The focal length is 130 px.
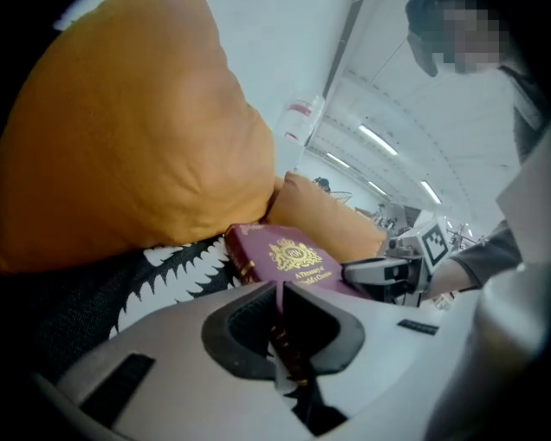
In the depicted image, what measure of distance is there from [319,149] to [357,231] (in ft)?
17.458

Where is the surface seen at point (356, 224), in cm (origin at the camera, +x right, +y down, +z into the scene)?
(24.0, 1.3, 35.0)

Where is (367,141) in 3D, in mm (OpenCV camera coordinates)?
(2614, -2244, 2903)

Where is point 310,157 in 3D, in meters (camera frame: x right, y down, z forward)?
(1.383, -2.506, 4.760)

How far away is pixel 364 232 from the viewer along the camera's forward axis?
0.349 m

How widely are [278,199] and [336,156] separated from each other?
5.229 metres

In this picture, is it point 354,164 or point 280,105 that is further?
point 354,164

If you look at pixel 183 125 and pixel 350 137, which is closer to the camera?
pixel 183 125

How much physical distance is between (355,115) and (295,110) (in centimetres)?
277.1

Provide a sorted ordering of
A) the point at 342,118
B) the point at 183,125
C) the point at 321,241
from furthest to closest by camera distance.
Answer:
1. the point at 342,118
2. the point at 321,241
3. the point at 183,125

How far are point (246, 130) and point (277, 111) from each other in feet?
2.661

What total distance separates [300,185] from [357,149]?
453.8cm

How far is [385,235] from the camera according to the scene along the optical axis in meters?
0.365

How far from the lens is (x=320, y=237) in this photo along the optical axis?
33.2 cm

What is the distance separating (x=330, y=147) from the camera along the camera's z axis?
4.361 m

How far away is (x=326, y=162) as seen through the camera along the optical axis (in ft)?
15.448

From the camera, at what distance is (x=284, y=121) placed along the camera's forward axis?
0.855 meters

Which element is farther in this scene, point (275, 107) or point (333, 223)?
point (275, 107)

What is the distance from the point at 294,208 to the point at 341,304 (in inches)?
11.71

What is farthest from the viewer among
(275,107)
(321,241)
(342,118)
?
(342,118)

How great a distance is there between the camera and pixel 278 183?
16.86 inches

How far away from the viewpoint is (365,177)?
4517mm

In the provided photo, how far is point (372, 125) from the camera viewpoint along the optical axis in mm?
2198
